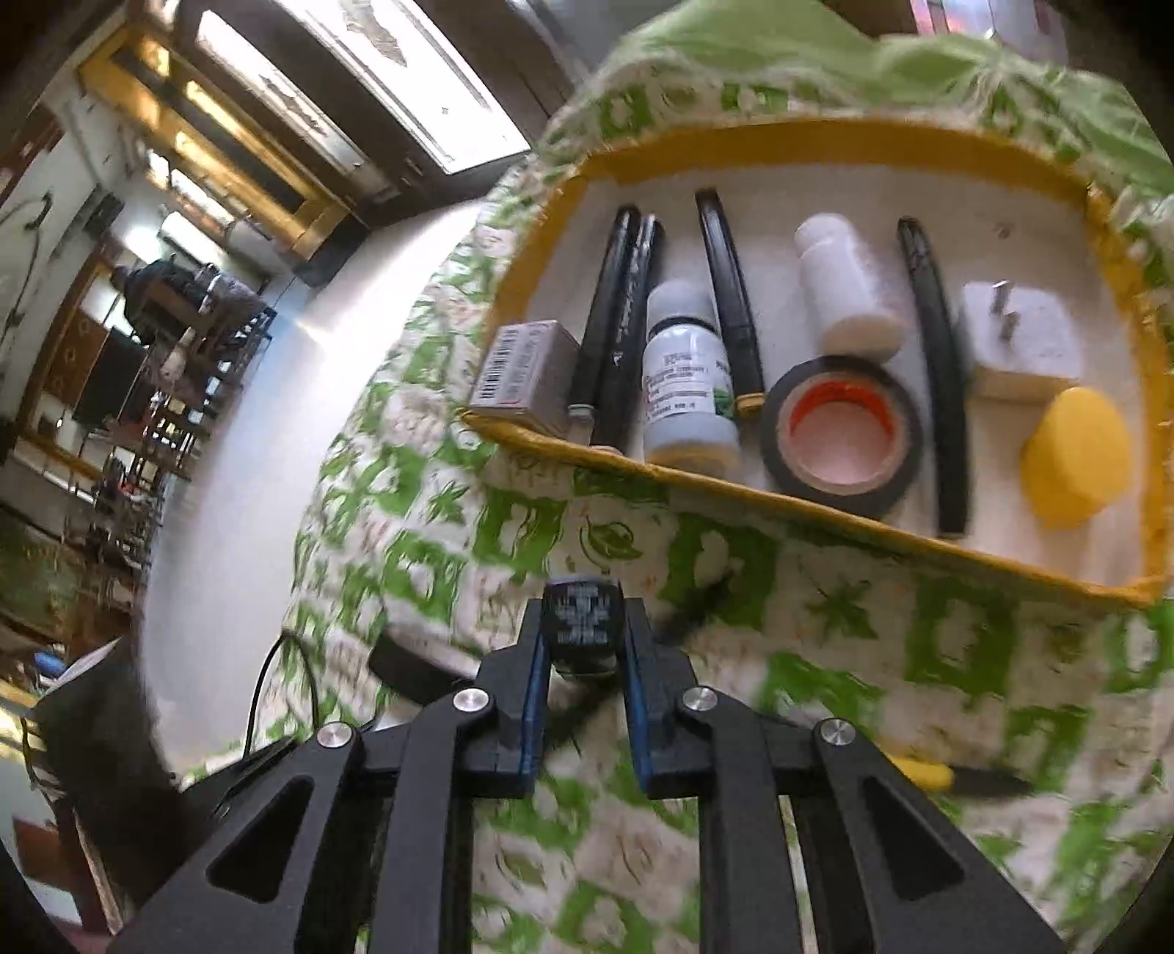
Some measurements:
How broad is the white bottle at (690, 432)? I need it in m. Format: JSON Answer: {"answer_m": 0.03}
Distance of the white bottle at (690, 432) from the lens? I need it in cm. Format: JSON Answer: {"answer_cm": 14}
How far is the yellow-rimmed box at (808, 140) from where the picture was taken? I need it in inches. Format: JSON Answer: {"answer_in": 6}
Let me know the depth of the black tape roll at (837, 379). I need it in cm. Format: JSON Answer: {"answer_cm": 14}
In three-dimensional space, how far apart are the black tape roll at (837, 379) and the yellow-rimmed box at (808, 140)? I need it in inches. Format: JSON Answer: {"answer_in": 5}
